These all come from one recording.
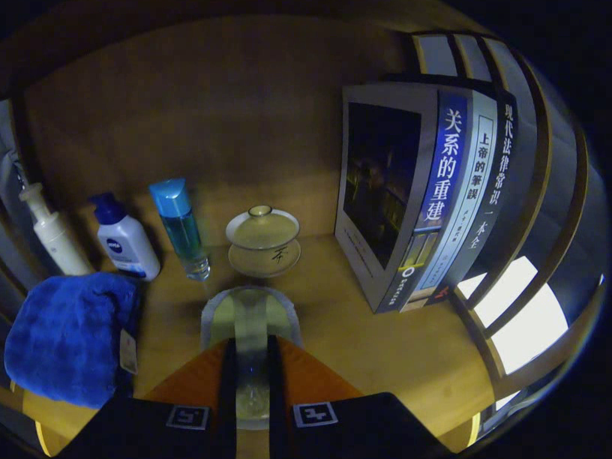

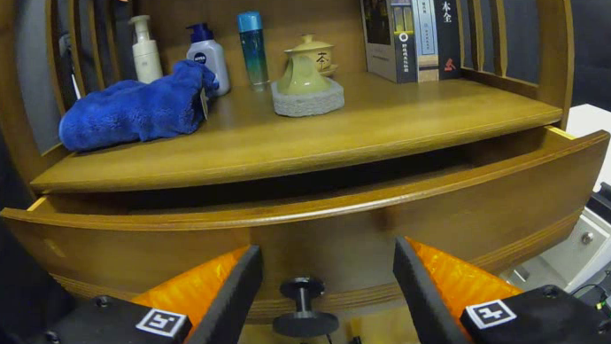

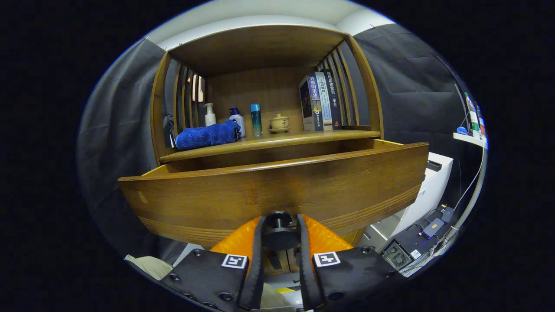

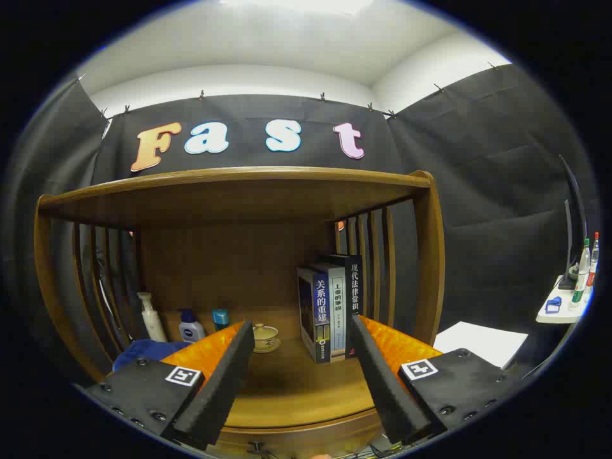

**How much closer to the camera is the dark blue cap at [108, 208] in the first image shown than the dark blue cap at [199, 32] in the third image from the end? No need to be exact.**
20cm

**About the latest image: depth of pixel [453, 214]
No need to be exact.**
95cm

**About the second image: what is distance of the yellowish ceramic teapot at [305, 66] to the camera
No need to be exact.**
30cm

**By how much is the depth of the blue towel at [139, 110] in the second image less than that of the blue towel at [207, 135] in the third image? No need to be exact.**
7cm

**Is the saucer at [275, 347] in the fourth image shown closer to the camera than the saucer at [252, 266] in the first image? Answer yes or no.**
no

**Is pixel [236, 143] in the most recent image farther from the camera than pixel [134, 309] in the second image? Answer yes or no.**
yes

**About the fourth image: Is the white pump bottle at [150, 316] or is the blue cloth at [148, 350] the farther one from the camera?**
the white pump bottle

